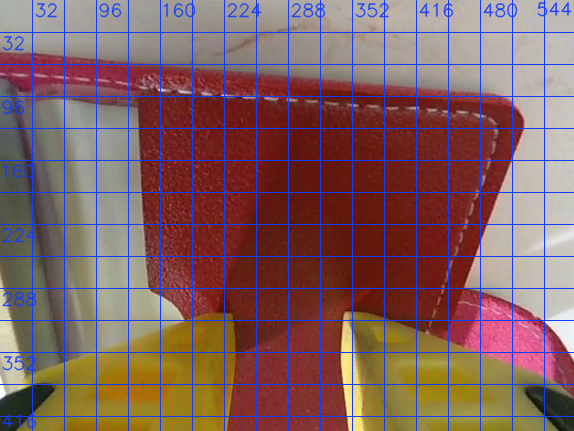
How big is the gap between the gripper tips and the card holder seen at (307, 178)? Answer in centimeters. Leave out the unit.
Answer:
3.8
